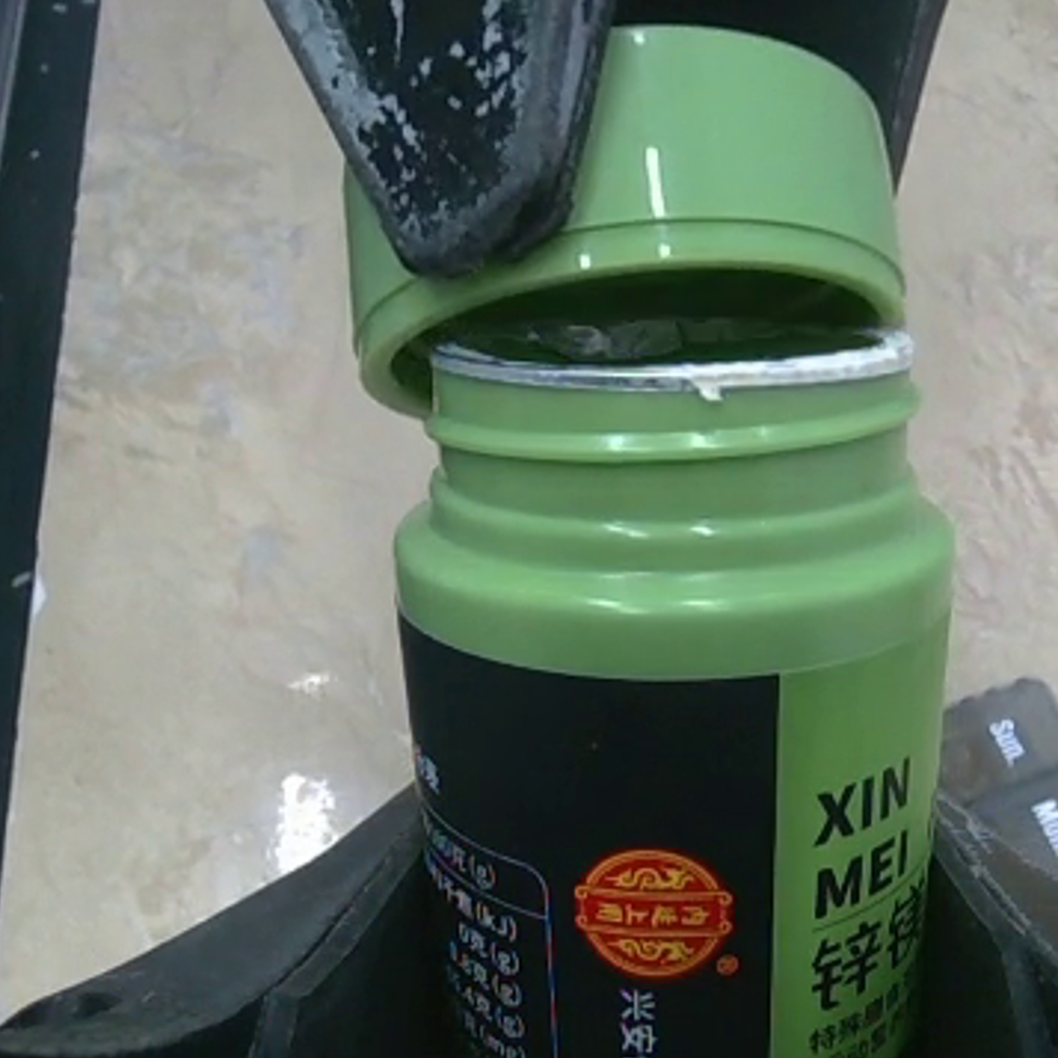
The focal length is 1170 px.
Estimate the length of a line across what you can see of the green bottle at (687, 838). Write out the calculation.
Real size ≈ 4.4 cm
Edges: (428, 838), (929, 838)
Apparent size = 929 - 428 = 501 px
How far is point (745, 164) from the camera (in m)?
0.083
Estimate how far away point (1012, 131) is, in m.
0.473
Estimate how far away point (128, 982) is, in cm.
8.0
